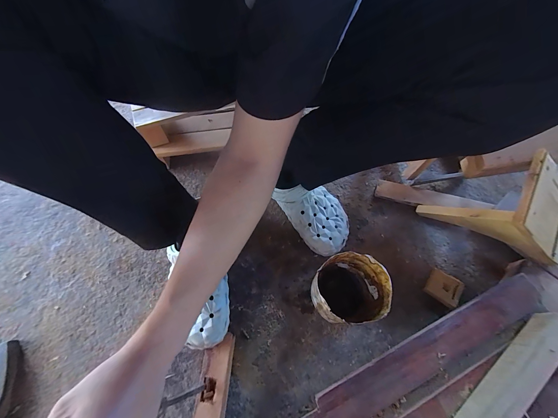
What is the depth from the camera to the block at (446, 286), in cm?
52.1
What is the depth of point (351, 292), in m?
0.412
